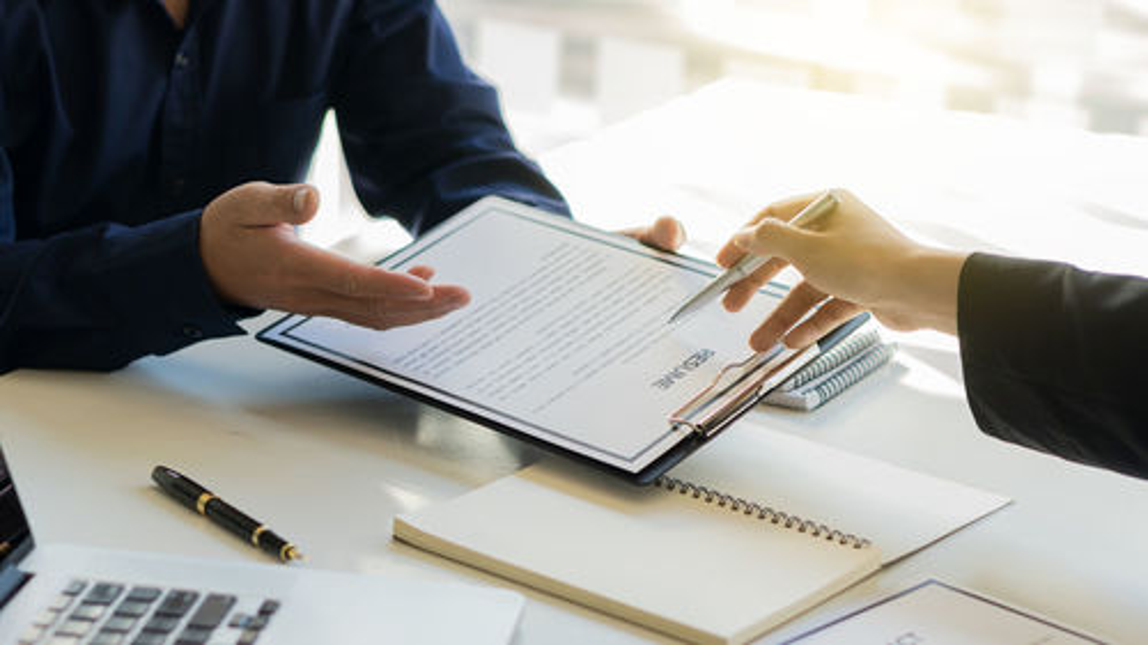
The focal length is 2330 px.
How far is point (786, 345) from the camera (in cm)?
142.6
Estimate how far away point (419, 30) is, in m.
1.876
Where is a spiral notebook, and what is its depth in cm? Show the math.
Position in the image: (703, 531)
Edge pixels: (396, 535), (1002, 503)
Apparent size = √((1002 - 396)² + (535 - 503)²) = 607 px
Actual size ≈ 33.7 cm
Distance = focal length × actual size / apparent size = 2330 × 33.7 / 607 = 129.4 cm
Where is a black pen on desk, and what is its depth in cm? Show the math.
Position in the image: (223, 515)
Edge pixels: (152, 469), (301, 558)
Apparent size = √((301 - 152)² + (558 - 469)²) = 174 px
Actual size ≈ 9.7 cm
Distance = focal length × actual size / apparent size = 2330 × 9.7 / 174 = 129.9 cm
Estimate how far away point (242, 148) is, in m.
1.820
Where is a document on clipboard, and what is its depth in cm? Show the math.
Position in the image: (563, 340)
Edge pixels: (269, 327), (811, 359)
Apparent size = √((811 - 269)² + (359 - 327)²) = 543 px
Actual size ≈ 33.7 cm
Distance = focal length × actual size / apparent size = 2330 × 33.7 / 543 = 144.6 cm
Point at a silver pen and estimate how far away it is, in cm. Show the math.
Position in the image: (754, 260)
Edge pixels: (671, 322), (834, 196)
Apparent size = √((834 - 671)² + (322 - 196)²) = 206 px
Actual size ≈ 12.5 cm
Distance = focal length × actual size / apparent size = 2330 × 12.5 / 206 = 141.4 cm
